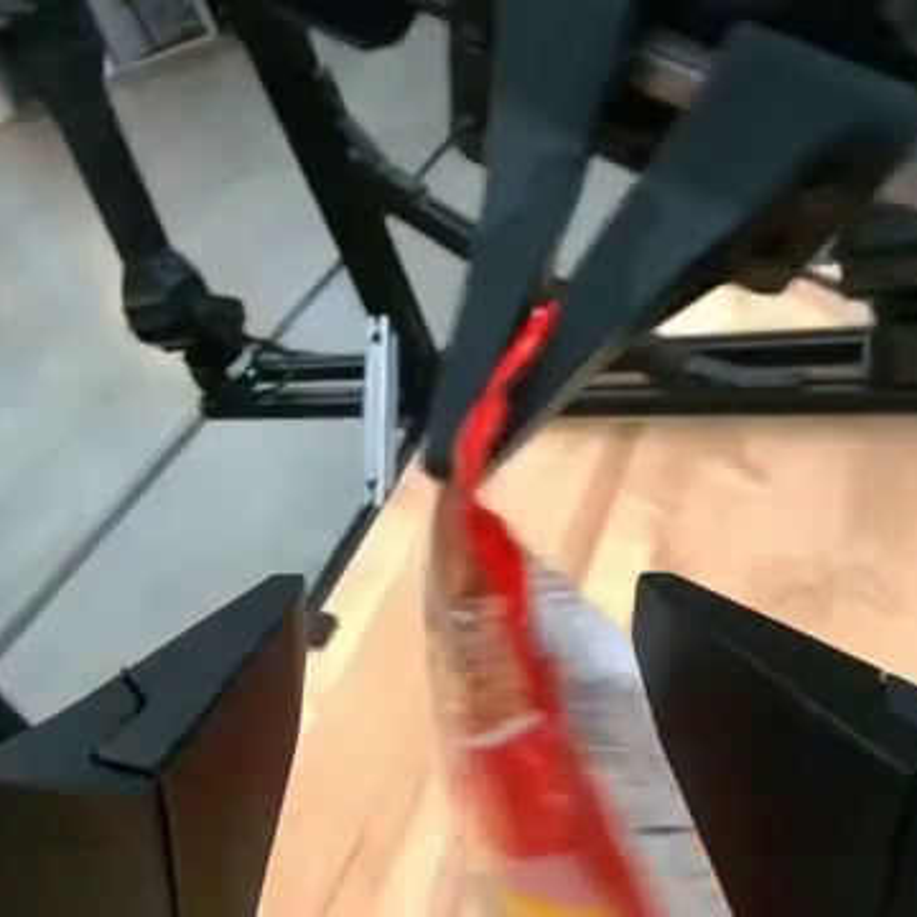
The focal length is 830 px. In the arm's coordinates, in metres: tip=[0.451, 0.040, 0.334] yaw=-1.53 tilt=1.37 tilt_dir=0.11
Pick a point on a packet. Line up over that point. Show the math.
Packet: pixel (526, 689)
Where the gripper would land: (512, 714)
Offset right in the picture ~ 0.003 m
Offset up in the picture ~ 0.004 m
Picture right, in the arm's axes = (cos(yaw), sin(yaw)) = (cos(-1.53), sin(-1.53)) = (0.041, -0.999)
Picture up, in the arm's axes = (-sin(yaw), cos(yaw)) = (0.999, 0.041)
Move = offset right * picture right + offset up * picture up = 0.003 * (0.041, -0.999) + 0.004 * (0.999, 0.041) = (0.004, -0.003) m
New position = tip + move = (0.451, 0.040) + (0.004, -0.003) = (0.455, 0.037) m
Length of the move = sqrt(0.004**2 + (-0.003)**2) = 0.005 m
Already lined up (within 0.02 m)? 0.005 < 0.02, so yes
